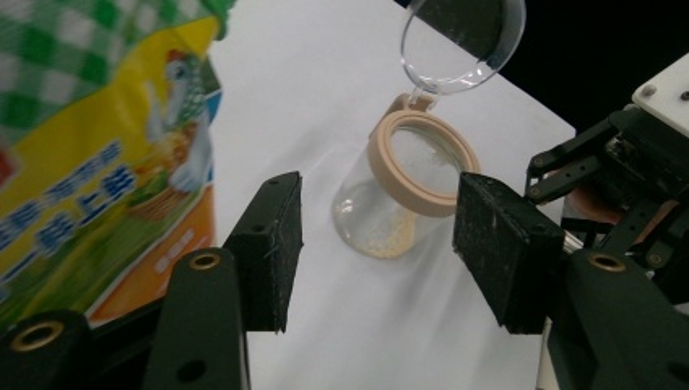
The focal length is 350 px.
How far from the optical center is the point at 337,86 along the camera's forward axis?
381 millimetres

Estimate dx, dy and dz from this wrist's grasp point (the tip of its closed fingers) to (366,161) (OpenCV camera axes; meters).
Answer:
(0.005, -0.025, 0.133)

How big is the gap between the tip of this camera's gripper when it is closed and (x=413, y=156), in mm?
144

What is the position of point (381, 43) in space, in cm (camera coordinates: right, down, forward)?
(4.7, -19.7, 45.6)

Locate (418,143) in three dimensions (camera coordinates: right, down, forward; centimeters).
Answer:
(5.3, -3.7, 25.4)

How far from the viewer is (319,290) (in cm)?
25.6

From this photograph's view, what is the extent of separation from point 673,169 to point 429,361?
19.6 centimetres

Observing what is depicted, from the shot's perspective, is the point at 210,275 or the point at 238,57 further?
the point at 238,57

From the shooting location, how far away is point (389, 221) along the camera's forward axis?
249mm

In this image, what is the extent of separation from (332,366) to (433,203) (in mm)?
126

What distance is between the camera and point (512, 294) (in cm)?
7.5

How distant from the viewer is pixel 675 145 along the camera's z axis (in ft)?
0.64

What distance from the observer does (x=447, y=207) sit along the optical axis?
21.9 centimetres

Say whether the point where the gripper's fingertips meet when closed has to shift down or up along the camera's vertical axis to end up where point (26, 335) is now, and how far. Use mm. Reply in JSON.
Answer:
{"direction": "down", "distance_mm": 20}

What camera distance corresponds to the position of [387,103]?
0.40m

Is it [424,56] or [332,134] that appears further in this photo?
[332,134]

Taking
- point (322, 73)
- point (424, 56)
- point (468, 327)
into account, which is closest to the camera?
point (424, 56)

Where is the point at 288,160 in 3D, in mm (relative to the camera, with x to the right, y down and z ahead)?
(-49, -31, 307)

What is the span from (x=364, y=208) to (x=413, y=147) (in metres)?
0.06

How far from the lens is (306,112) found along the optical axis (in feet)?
1.13

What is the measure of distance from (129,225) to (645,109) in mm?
243

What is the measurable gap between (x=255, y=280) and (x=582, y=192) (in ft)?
0.89

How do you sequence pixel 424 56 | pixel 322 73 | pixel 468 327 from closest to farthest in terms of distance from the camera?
pixel 424 56
pixel 468 327
pixel 322 73

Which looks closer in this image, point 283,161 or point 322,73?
point 283,161

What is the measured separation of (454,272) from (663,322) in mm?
263

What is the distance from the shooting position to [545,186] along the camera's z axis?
23.9cm

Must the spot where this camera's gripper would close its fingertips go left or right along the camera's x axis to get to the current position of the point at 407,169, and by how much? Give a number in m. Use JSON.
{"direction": "right", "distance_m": 0.032}
